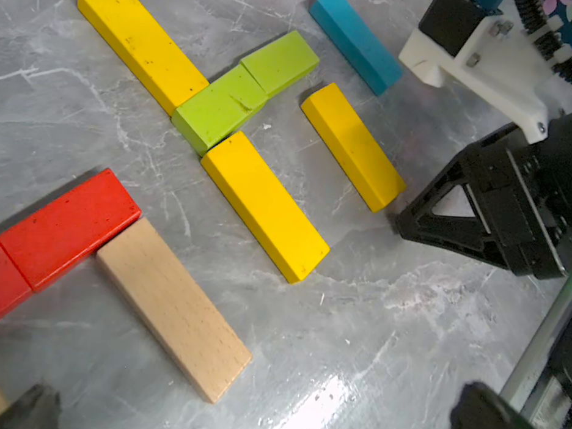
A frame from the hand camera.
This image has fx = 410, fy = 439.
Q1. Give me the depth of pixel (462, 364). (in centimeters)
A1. 29.9 cm

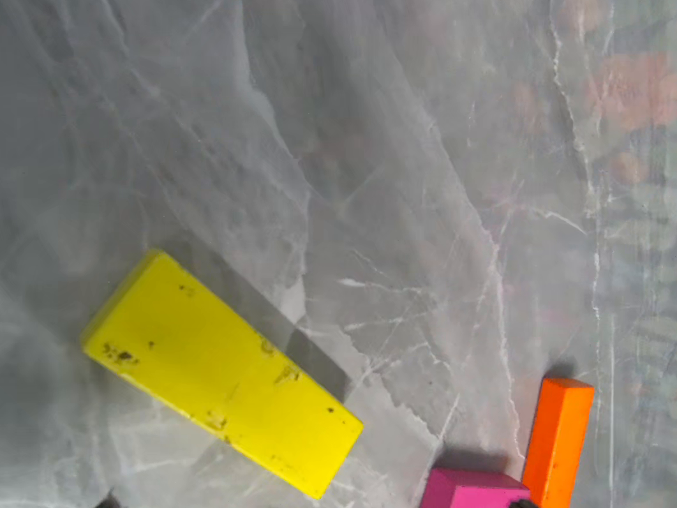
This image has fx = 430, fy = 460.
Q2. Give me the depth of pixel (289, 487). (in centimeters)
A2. 14.8 cm

